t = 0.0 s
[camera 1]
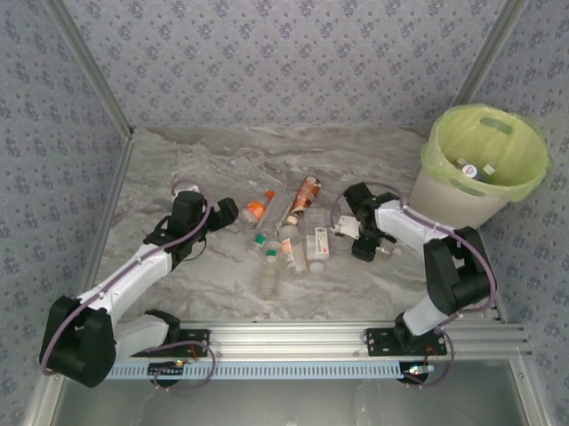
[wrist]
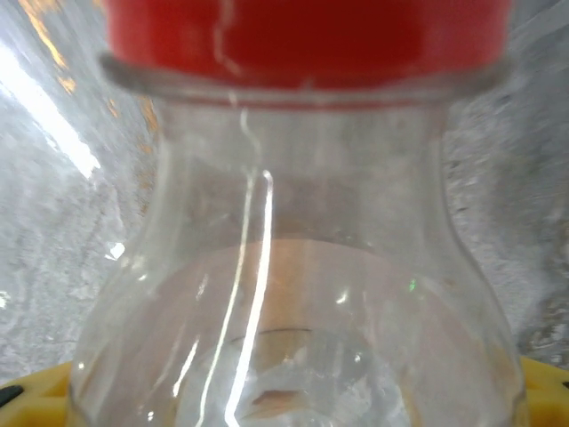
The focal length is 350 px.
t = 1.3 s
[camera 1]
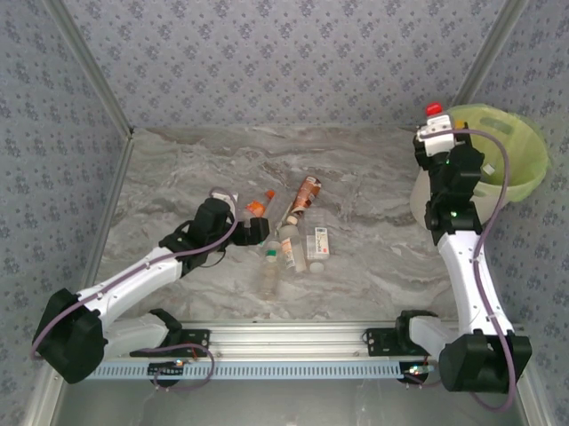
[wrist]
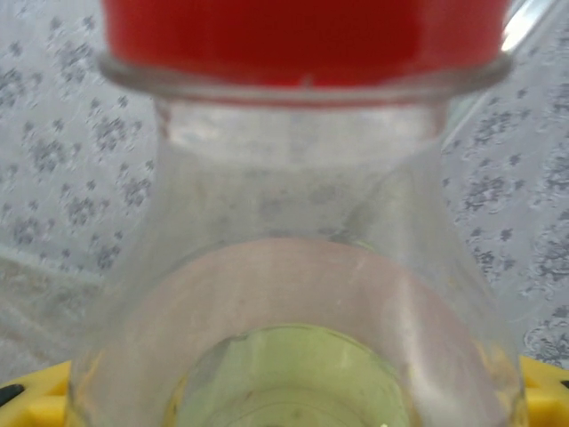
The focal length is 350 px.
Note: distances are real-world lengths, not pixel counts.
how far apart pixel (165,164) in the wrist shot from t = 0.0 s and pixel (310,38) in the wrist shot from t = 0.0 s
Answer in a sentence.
The direct distance between pixel (165,164) in the wrist shot from t = 0.0 s and pixel (310,38) in the wrist shot from t = 0.0 s works out to 0.047 metres.
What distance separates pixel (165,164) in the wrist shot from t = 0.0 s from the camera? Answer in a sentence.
The camera sees pixel (165,164) in the wrist shot from t = 0.0 s at a depth of 0.091 metres.
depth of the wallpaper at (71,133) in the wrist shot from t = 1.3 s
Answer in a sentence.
From the lens, the wallpaper at (71,133) in the wrist shot from t = 1.3 s is about 0.435 metres away.
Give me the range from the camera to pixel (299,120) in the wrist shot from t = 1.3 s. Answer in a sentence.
From where the picture was taken, pixel (299,120) in the wrist shot from t = 1.3 s is about 0.299 metres away.
